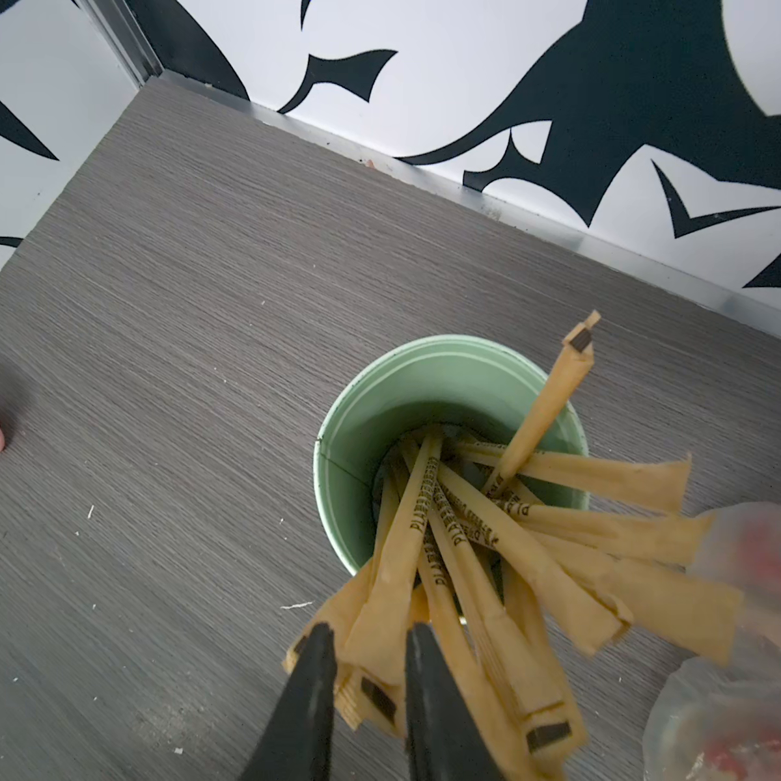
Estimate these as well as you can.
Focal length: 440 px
Question: With view-space z negative in front of the camera, would the mint-green cup at (450,378) or the brown paper-wrapped stick at (576,359) have a z of greater magnitude? Answer the brown paper-wrapped stick at (576,359) or the mint-green cup at (450,378).
Answer: the mint-green cup

Question: With two side-by-side cameras at this spot, which would have the bigger pixel offset between views: the brown paper-wrapped stick at (576,359) or the mint-green cup at (450,378)?
Answer: the brown paper-wrapped stick

Question: On a mirror-reversed display of this view, which side of the mint-green cup at (450,378) would the brown paper-wrapped stick at (576,359) show up on, left or right?
Answer: left

